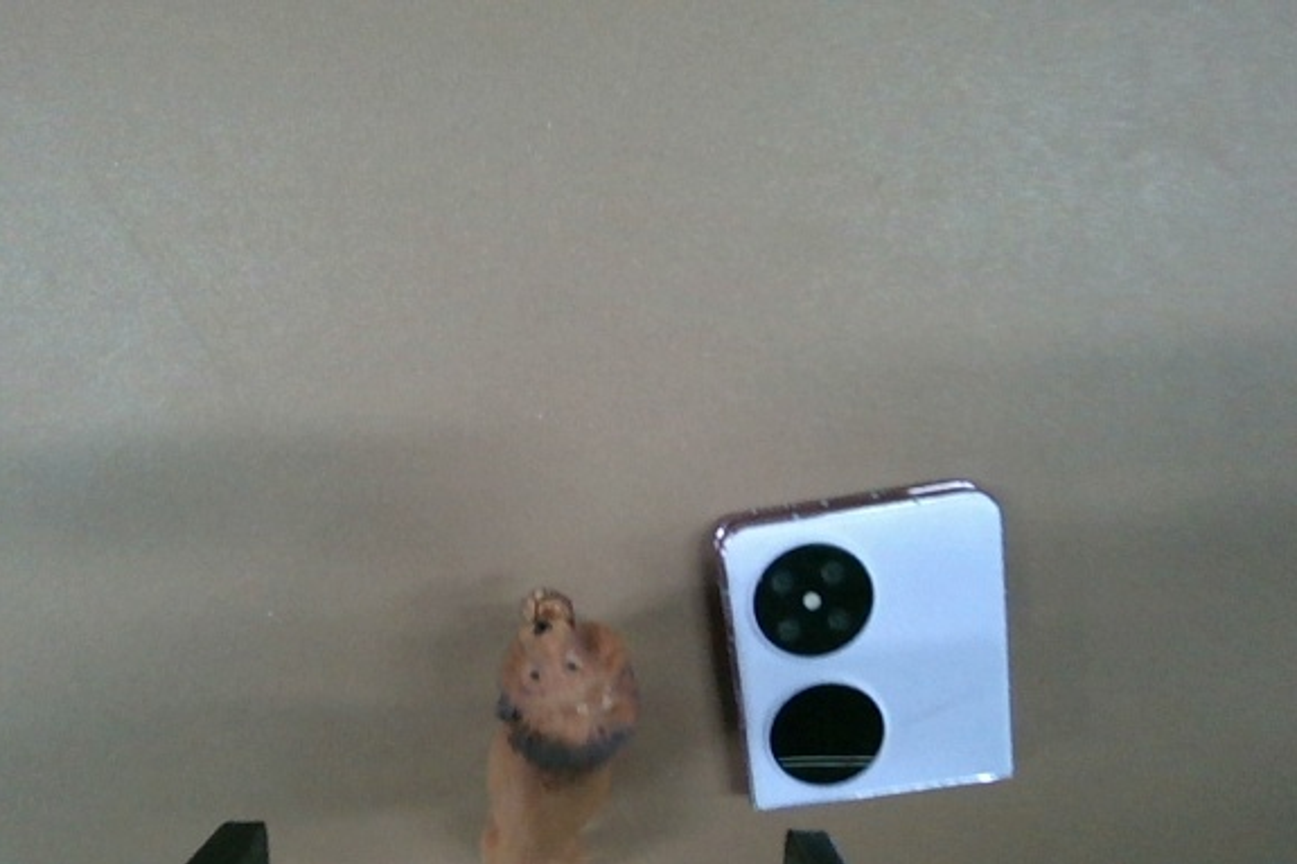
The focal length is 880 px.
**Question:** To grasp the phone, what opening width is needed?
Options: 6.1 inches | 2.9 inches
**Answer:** 2.9 inches

